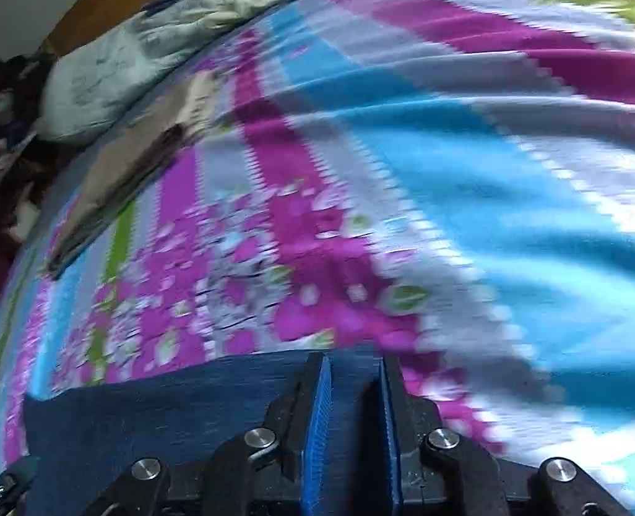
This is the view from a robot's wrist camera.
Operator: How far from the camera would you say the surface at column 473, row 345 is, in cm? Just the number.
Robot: 11.3
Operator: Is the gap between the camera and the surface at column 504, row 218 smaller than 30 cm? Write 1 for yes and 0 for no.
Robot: 1
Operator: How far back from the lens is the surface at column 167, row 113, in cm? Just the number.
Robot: 44.8
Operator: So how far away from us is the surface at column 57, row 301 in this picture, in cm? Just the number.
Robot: 40.1
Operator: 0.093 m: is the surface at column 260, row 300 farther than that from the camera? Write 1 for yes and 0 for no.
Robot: 1
